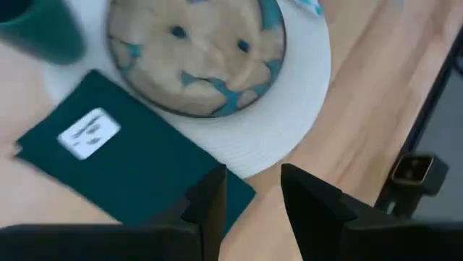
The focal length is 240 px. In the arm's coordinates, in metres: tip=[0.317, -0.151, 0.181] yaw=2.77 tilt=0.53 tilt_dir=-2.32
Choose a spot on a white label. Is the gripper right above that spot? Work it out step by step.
White label: at (88, 133)
Where the gripper would land: (211, 169)
Gap right in the image ~ -0.138 m
Gap up in the image ~ 0.040 m
Image right, in the arm's axes = (cos(yaw), sin(yaw)) = (cos(2.77), sin(2.77)) = (-0.932, 0.363)
Image up, in the arm's axes = (-sin(yaw), cos(yaw)) = (-0.363, -0.932)
Move = gap right * image right + gap up * image up = -0.138 * (-0.932, 0.363) + 0.040 * (-0.363, -0.932) = (0.114, -0.087) m
New position = tip + move = (0.317, -0.151) + (0.114, -0.087) = (0.431, -0.238) m
Length of the move = sqrt(0.114**2 + (-0.087)**2) = 0.143 m
Lined up (within 0.02 m)? 0.143 >= 0.02, so no
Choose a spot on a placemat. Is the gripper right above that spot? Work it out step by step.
Placemat: at (304, 109)
Where the gripper would land: (211, 169)
Gap right in the image ~ 0.126 m
Gap up in the image ~ 0.080 m
Image right, in the arm's axes = (cos(yaw), sin(yaw)) = (cos(2.77), sin(2.77)) = (-0.932, 0.363)
Image up, in the arm's axes = (-sin(yaw), cos(yaw)) = (-0.363, -0.932)
Move = gap right * image right + gap up * image up = 0.126 * (-0.932, 0.363) + 0.080 * (-0.363, -0.932) = (-0.146, -0.029) m
New position = tip + move = (0.317, -0.151) + (-0.146, -0.029) = (0.171, -0.180) m
Length of the move = sqrt((-0.146)**2 + (-0.029)**2) = 0.149 m
Lined up (within 0.02 m)? 0.149 >= 0.02, so no
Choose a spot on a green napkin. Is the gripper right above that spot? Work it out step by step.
Green napkin: at (127, 174)
Where the gripper would land: (211, 169)
Gap right in the image ~ -0.094 m
Gap up in the image ~ -0.006 m
Image right, in the arm's axes = (cos(yaw), sin(yaw)) = (cos(2.77), sin(2.77)) = (-0.932, 0.363)
Image up, in the arm's axes = (-sin(yaw), cos(yaw)) = (-0.363, -0.932)
Move = gap right * image right + gap up * image up = -0.094 * (-0.932, 0.363) + (-0.006) * (-0.363, -0.932) = (0.090, -0.029) m
New position = tip + move = (0.317, -0.151) + (0.090, -0.029) = (0.407, -0.180) m
Length of the move = sqrt(0.090**2 + (-0.029)**2) = 0.095 m
Lined up (within 0.02 m)? 0.095 >= 0.02, so no
